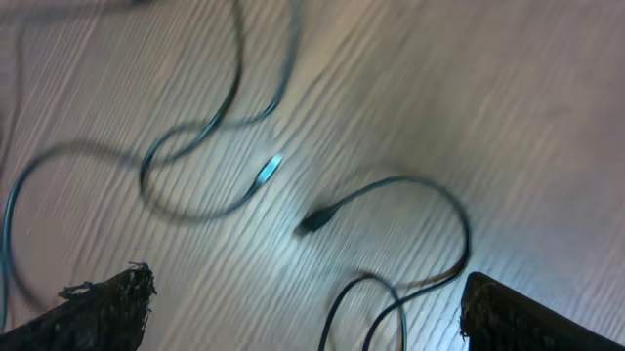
sideways move needed to align with the black plug at (312,224)? In mm, please. No need to be exact. -> right 2
Relative to my fingertips, how far to the side is the silvery plug at (269,169)? In mm, please. No need to be exact. -> left 40
tcp to the silvery plug at (269,169) along the approach axis, how far
In mm, please. No need to be exact. -> 201
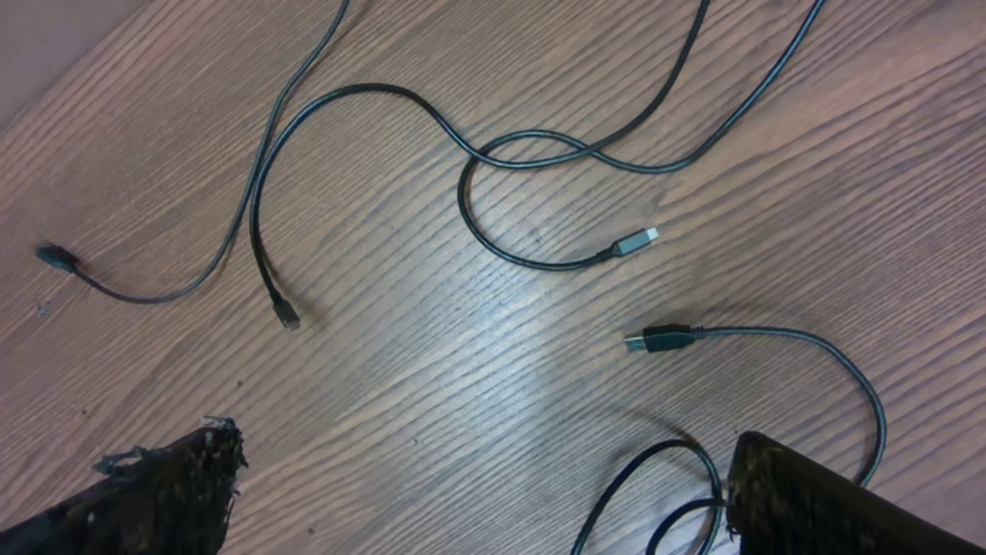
sideways move needed to align with the black plug at (663,339)? In mm, please. No need to be exact. -> right 108
Relative to my fingertips, how far to the side is the silvery plug at (632,244)? In mm, please. No need to be exact. -> right 91
tcp to the black plug at (663,339) along the approach axis, how far
In mm, please. No need to be exact. -> 196
